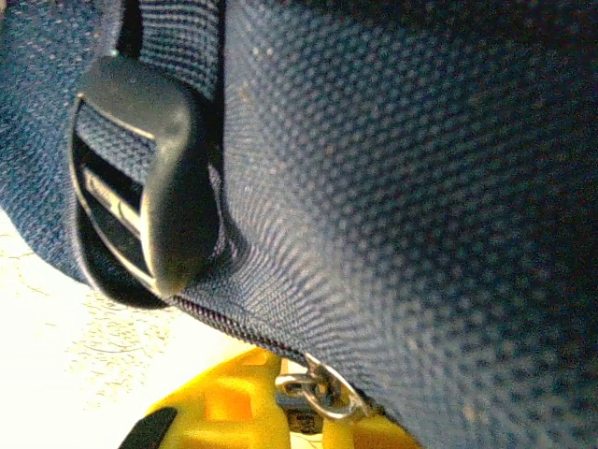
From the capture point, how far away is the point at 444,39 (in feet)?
0.154

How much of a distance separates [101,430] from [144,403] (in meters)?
0.019

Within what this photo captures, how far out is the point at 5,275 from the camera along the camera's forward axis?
0.615 feet

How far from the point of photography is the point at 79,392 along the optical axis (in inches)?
5.60

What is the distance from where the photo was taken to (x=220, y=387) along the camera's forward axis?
7.0 centimetres

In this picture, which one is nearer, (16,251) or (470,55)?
(470,55)

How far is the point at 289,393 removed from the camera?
0.068 metres

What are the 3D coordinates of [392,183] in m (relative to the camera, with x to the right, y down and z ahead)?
(0.012, -0.005, 0.049)

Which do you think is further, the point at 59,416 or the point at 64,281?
the point at 64,281

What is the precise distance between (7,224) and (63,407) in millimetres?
123

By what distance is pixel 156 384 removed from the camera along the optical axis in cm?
13.3

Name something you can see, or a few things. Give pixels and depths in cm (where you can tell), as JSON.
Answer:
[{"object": "backpack", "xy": [402, 187], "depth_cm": 4.8}, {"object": "black strap buckle", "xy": [149, 178]}]

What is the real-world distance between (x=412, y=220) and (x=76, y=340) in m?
0.161

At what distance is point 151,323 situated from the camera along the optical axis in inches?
5.72

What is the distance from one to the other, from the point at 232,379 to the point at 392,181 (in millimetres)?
51

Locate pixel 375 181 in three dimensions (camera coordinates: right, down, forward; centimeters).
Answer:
(1.0, -0.6, 4.9)

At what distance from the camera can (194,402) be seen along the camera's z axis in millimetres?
64

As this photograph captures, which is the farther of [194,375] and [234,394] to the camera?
[194,375]
